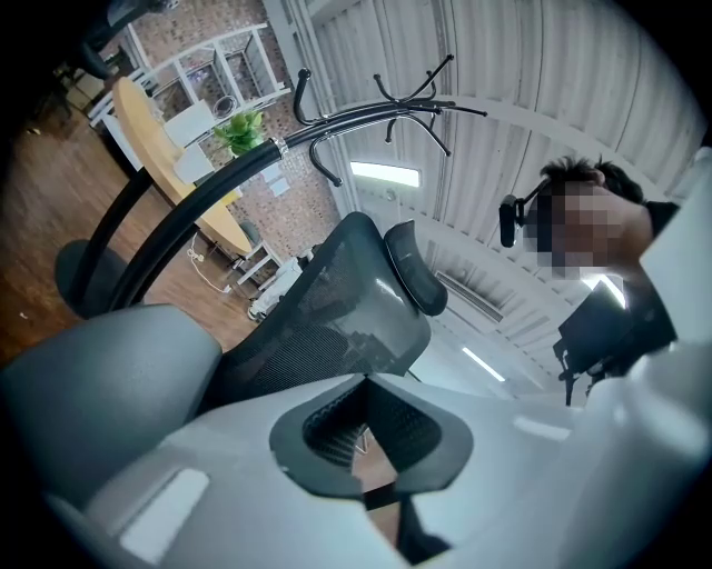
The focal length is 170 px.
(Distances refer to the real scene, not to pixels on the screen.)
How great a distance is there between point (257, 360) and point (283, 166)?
308.7 centimetres

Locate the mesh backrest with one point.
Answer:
[323, 322]

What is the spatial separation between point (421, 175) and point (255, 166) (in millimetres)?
1790

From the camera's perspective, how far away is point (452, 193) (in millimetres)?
1903

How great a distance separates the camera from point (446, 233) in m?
2.34

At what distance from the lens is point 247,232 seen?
2231 millimetres

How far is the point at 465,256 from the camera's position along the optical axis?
2209mm

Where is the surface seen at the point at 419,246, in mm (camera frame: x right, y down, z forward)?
(1145, -782, 3094)

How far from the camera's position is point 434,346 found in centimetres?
390.2

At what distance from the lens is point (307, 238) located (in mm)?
3281

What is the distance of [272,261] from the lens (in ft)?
9.33

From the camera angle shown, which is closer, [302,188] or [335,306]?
[335,306]

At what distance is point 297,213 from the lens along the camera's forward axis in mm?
2871

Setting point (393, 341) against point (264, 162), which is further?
point (393, 341)

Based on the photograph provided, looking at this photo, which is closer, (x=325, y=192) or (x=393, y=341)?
(x=393, y=341)

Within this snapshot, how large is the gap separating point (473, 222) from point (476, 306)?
1.32m

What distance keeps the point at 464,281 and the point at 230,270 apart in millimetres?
3999

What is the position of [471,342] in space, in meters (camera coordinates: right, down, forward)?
(2.454, 1.263, 3.230)
